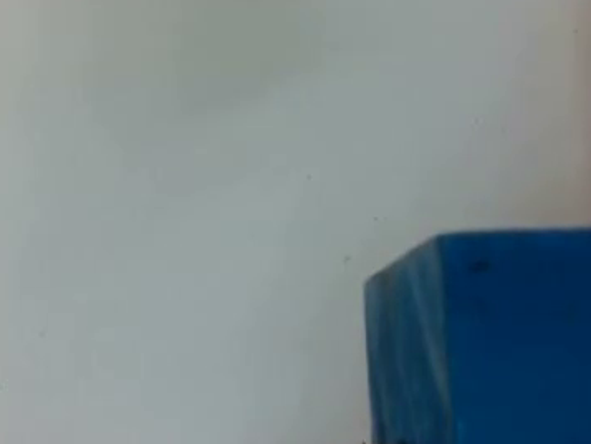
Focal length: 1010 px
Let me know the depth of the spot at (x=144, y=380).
35.4 centimetres

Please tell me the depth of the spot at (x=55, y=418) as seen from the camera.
34.5 centimetres

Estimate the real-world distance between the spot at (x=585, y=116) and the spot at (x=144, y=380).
20.9 centimetres

